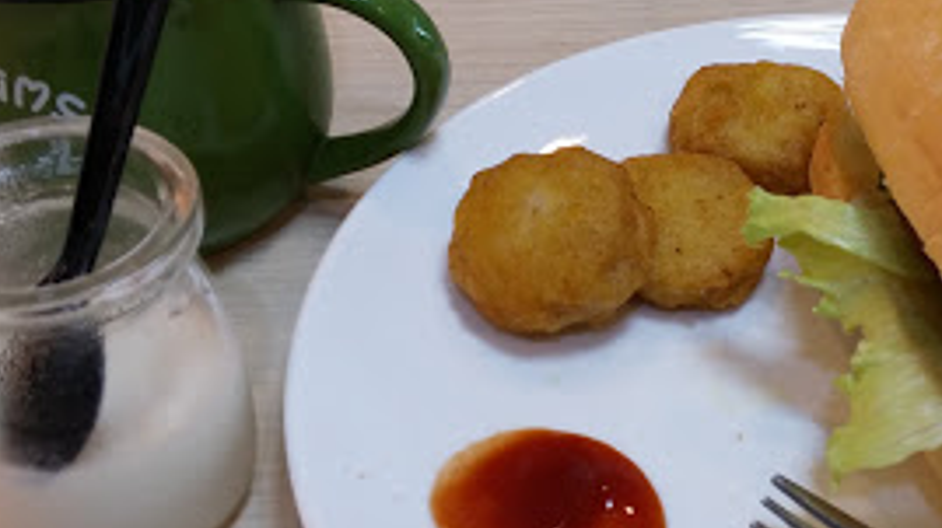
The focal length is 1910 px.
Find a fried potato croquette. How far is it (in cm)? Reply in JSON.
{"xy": [551, 243], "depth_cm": 36.2}
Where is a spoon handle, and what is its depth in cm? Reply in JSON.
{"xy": [124, 78], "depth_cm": 30.4}
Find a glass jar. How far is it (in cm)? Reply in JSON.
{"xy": [110, 333], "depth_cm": 30.5}
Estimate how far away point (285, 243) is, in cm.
40.0
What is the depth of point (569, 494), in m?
0.341
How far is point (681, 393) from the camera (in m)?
0.368
